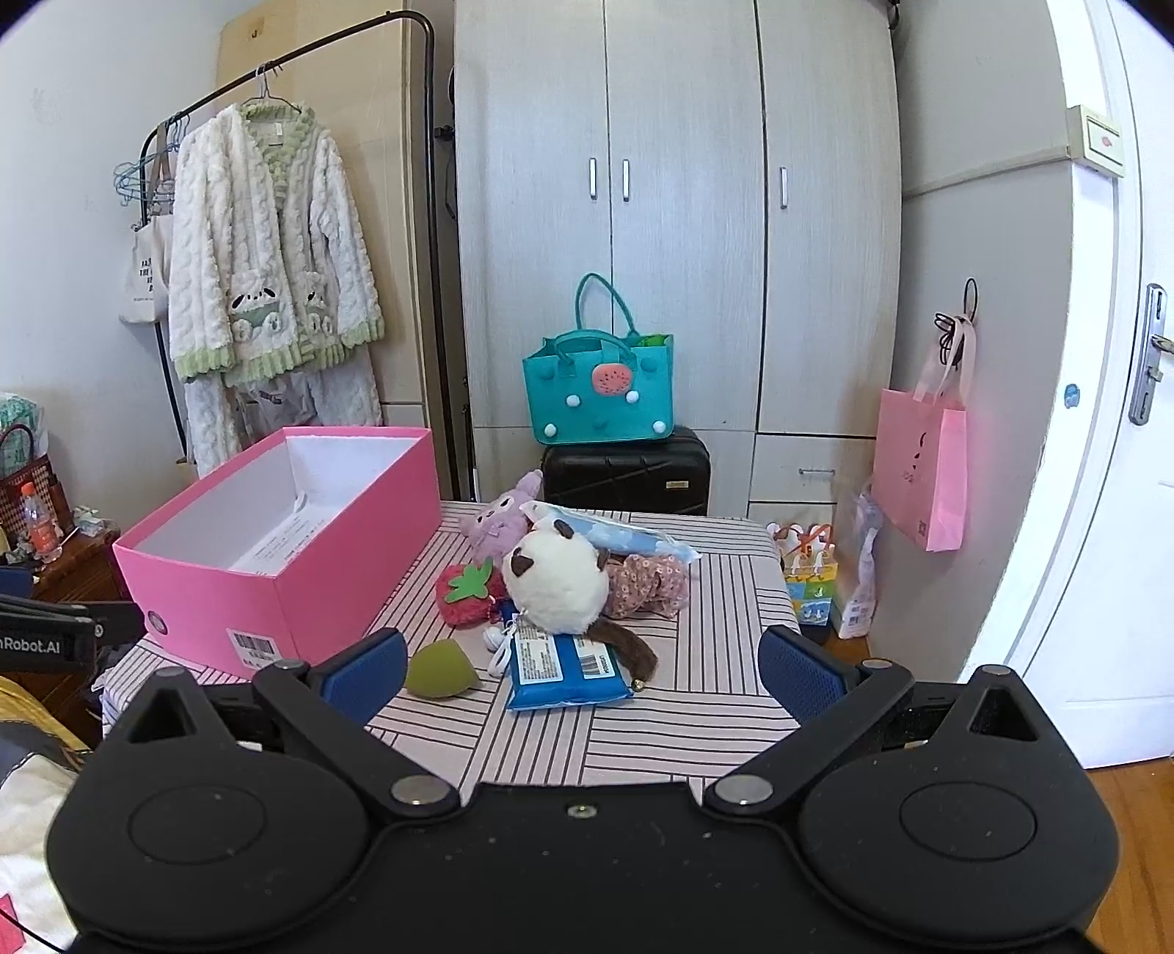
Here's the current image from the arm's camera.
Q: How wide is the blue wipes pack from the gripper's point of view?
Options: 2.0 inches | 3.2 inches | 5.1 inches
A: 3.2 inches
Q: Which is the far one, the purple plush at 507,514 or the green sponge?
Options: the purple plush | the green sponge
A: the purple plush
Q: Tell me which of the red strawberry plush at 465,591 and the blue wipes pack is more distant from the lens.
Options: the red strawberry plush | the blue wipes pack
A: the red strawberry plush
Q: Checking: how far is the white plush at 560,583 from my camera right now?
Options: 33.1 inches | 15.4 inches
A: 15.4 inches
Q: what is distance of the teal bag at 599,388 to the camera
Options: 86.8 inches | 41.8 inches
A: 41.8 inches
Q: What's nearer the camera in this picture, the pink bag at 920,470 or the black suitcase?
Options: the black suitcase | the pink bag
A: the pink bag
